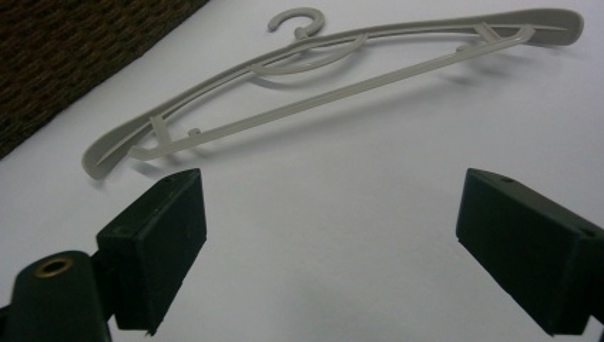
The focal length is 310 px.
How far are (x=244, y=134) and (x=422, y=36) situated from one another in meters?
0.201

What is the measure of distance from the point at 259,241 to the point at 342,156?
9.0 cm

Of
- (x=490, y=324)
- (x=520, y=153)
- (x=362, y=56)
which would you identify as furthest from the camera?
(x=362, y=56)

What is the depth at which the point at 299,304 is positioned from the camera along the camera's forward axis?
18.8 cm

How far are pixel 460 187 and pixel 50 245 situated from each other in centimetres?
31.2

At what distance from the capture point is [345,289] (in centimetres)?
18.8

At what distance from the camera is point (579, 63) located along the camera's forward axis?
254mm

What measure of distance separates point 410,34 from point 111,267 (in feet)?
1.071

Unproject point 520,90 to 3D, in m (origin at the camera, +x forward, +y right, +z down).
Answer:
(0.248, 0.177, -0.065)

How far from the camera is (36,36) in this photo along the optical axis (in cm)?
29.0

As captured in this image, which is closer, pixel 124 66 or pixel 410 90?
pixel 410 90

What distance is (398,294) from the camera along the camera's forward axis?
0.182 metres

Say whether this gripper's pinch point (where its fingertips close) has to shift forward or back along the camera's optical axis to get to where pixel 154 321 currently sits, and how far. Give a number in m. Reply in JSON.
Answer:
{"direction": "back", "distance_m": 0.043}

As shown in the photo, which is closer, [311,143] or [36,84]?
[311,143]

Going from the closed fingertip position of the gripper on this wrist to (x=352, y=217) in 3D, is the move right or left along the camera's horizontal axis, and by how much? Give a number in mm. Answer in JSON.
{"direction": "right", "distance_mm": 26}

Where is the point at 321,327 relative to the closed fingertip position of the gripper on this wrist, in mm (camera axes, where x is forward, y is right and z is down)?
(67, 3, 85)

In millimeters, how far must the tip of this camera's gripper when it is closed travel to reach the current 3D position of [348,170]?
125

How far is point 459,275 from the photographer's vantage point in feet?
0.597

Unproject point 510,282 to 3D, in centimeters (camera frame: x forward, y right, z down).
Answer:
(7.9, 5.4, 2.9)

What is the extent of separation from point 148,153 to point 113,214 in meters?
0.056

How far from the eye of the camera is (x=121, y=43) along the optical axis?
0.349 meters

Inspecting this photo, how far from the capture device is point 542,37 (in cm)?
26.7

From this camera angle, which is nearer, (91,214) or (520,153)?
(520,153)

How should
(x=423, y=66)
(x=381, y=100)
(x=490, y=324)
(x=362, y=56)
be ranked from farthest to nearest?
(x=362, y=56), (x=381, y=100), (x=423, y=66), (x=490, y=324)

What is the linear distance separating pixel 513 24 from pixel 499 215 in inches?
10.63

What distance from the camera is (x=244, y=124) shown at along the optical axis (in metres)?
0.253

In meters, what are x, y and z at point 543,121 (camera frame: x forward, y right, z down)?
(0.229, 0.180, -0.036)
